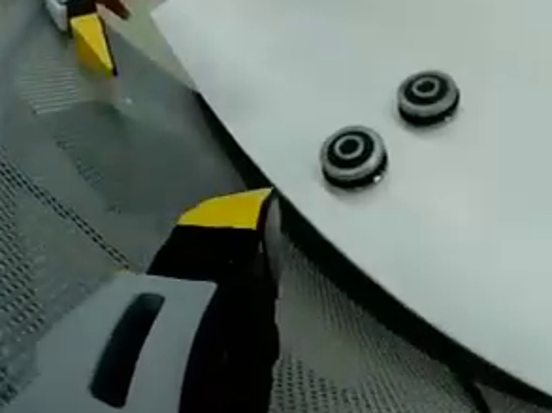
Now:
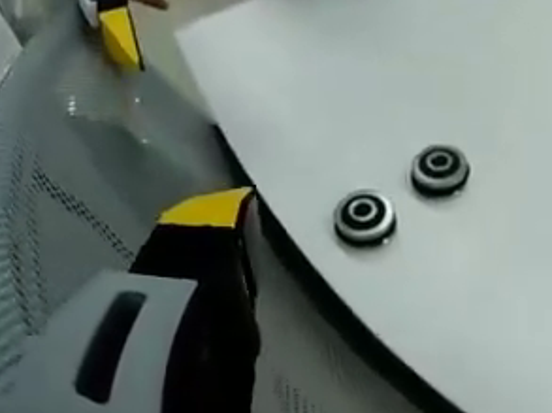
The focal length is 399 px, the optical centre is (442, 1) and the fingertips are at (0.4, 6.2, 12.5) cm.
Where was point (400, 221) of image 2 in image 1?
[390, 155]
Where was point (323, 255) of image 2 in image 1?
[311, 201]
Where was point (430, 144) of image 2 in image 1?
[415, 72]
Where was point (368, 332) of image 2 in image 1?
[365, 278]
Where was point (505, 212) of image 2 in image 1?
[501, 133]
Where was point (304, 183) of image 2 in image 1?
[286, 131]
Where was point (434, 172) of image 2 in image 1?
[421, 99]
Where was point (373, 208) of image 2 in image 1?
[361, 144]
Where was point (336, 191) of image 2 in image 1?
[321, 133]
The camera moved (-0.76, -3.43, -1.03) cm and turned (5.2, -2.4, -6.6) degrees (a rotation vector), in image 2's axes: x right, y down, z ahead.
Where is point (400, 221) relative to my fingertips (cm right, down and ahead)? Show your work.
In image 1: (390, 155)
Lens distortion: too large to triangulate
Depth by eye: about 25.0 cm
Right of the camera: about -2.9 cm
Down from the camera: about 15.4 cm
From the fingertips = (right, down, depth) - fingertips = (-2.9, 15.4, 25.0) - (0.4, 6.2, 12.5) = (-3.3, 9.2, 12.5) cm
Would closing now pinch that exact spot? no
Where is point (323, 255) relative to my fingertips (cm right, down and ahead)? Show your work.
In image 1: (311, 201)
Lens distortion: too large to triangulate
Depth by eye: about 22.1 cm
Right of the camera: about -8.0 cm
Down from the camera: about 17.1 cm
From the fingertips = (right, down, depth) - fingertips = (-8.0, 17.1, 22.1) - (0.4, 6.2, 12.5) = (-8.4, 10.9, 9.6) cm
Would closing now pinch that exact spot? no
